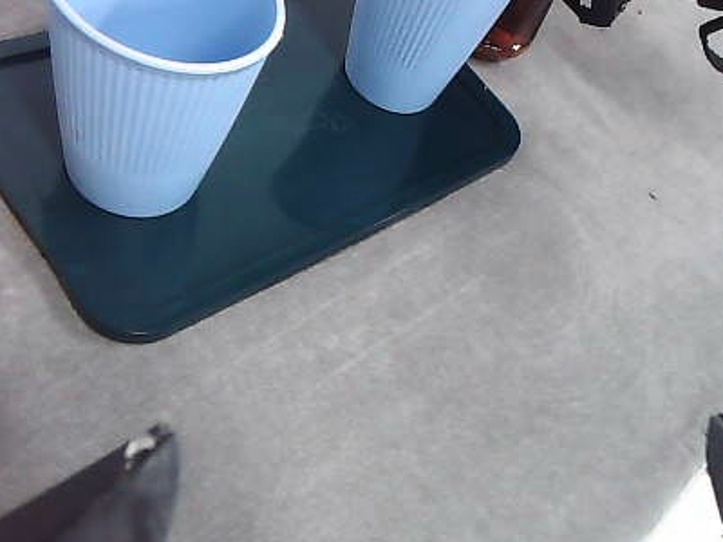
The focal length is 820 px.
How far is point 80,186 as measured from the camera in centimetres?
36.4

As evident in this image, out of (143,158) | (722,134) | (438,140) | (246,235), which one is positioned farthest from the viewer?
(722,134)

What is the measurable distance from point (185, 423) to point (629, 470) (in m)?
0.211

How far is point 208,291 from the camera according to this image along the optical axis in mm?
366

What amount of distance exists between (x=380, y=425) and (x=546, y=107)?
257 mm

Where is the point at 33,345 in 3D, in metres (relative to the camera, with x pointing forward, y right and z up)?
(0.336, -0.126, -0.029)

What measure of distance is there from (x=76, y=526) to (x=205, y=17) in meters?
0.288

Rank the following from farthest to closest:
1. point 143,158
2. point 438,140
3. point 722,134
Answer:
point 722,134, point 438,140, point 143,158

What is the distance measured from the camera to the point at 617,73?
56.3cm

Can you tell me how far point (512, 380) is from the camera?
399 mm

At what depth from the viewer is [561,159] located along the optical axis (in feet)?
1.625

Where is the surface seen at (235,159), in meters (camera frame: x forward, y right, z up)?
(0.409, -0.061, 0.055)

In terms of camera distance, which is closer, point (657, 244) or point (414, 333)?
point (414, 333)

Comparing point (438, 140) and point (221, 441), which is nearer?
point (221, 441)

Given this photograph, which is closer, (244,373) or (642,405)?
(244,373)

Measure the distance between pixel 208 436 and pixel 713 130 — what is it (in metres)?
0.420

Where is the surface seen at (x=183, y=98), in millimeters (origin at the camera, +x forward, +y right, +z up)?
(298, -63, 61)

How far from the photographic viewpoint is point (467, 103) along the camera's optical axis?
48.9 centimetres

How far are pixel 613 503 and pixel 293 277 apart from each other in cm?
18.4

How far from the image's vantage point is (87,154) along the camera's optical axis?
0.339 m

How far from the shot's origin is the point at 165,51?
366mm

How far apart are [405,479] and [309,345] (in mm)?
72

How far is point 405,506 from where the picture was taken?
1.143 feet
